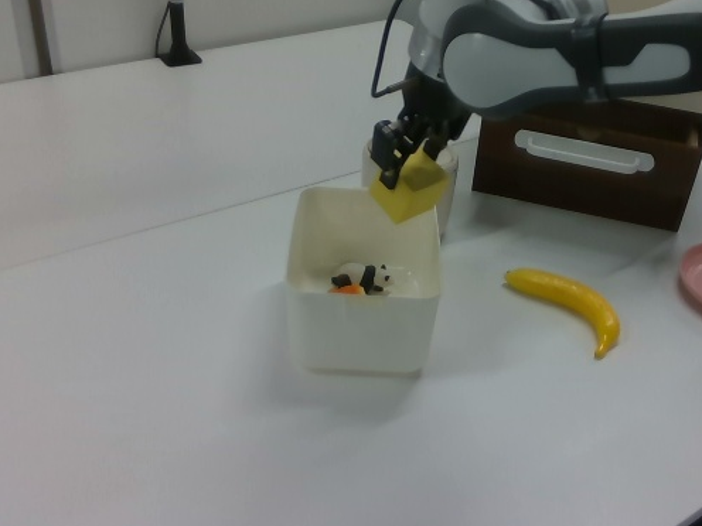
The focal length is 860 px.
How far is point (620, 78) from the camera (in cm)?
66.6
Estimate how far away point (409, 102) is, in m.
0.92
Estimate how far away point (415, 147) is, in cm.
95.9
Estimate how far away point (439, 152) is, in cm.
102.3
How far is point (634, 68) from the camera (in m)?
0.66
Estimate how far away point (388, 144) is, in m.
0.92
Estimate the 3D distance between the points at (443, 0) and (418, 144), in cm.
18.9
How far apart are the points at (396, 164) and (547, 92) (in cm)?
29.6
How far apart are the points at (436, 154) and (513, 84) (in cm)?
32.1
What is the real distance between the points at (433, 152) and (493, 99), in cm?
30.2
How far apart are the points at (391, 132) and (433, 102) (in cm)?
5.6
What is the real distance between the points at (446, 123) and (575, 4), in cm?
24.5
